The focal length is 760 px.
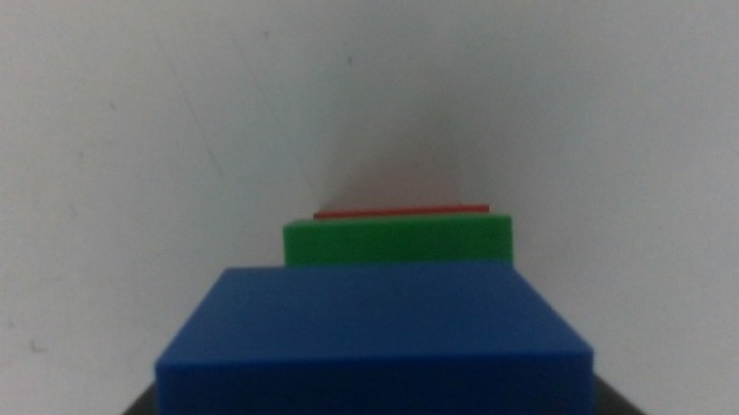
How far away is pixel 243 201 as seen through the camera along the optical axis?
0.851 ft

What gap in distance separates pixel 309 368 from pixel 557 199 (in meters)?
0.186

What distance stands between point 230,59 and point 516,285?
16.0cm

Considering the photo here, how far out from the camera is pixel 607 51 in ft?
0.862

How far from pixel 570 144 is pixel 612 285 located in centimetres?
5.1

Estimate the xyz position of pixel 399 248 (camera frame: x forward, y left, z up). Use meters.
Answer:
(0.169, -0.007, -0.009)

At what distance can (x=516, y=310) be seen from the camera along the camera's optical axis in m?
0.113

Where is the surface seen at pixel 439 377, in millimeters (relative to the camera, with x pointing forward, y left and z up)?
(94, -9, -21)

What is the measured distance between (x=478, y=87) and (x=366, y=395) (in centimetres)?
18.4

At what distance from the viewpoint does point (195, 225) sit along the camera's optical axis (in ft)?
0.850

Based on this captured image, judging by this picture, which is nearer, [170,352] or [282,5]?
[170,352]

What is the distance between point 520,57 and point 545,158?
0.035 meters

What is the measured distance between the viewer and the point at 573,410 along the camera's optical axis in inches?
3.72

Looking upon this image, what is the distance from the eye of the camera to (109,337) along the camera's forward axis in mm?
259

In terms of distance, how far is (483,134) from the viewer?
26.2 centimetres

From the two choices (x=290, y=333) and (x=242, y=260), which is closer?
(x=290, y=333)

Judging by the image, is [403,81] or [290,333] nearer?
[290,333]

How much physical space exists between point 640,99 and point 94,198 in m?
0.189

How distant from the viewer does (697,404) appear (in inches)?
10.46

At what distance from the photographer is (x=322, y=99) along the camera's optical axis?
260 mm

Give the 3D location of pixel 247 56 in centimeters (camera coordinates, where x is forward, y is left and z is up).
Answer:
(25.9, 4.2, 5.2)
